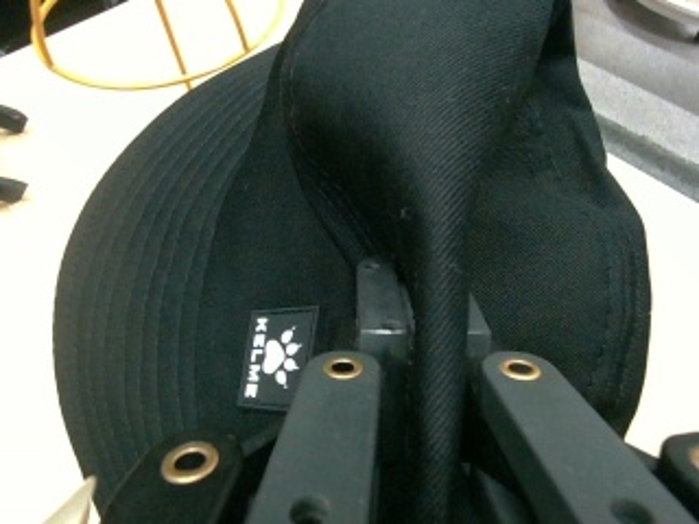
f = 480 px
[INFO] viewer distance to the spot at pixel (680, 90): 1.47 metres
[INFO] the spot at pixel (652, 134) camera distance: 1.37 metres
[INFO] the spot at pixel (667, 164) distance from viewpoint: 1.31 metres
